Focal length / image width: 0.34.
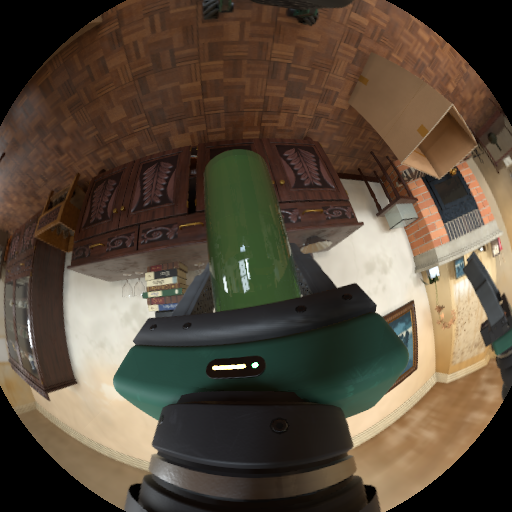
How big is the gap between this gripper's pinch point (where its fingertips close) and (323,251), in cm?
115.5

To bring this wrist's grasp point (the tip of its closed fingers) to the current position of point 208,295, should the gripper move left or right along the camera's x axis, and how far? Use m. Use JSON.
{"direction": "left", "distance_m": 0.036}

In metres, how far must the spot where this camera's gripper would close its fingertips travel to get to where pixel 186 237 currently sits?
0.591

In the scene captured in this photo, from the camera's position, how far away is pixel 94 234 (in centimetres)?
64.9

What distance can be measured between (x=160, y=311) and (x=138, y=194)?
0.635 metres

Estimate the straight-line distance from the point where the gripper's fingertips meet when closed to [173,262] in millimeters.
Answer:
783

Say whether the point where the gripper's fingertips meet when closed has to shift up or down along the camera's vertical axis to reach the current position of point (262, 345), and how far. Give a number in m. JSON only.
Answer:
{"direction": "down", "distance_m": 0.024}

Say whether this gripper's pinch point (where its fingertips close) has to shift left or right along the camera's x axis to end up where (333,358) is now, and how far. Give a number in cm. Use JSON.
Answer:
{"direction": "right", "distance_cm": 2.5}

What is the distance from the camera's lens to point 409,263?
1286 millimetres

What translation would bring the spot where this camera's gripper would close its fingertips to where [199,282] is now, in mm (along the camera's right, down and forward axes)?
(-43, 16, -52)

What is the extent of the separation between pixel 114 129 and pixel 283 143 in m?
1.104

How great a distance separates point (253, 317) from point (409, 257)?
202.8 cm

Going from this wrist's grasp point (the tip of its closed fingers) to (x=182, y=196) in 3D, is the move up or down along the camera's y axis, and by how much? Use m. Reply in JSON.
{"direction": "up", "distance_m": 0.291}

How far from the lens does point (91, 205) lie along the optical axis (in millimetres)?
697

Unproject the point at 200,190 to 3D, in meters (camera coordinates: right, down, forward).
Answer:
(-0.267, -0.315, 0.762)

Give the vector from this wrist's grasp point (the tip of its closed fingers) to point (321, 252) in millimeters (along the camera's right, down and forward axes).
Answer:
(488, -32, 1034)

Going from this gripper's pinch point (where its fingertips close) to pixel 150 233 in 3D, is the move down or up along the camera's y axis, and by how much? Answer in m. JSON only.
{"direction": "up", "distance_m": 0.108}

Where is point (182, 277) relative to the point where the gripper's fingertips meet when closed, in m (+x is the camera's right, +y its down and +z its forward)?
(-0.400, 0.112, 0.698)

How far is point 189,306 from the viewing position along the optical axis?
10.4 centimetres

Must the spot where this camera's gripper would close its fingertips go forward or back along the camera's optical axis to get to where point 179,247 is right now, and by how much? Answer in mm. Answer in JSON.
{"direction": "forward", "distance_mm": 487}
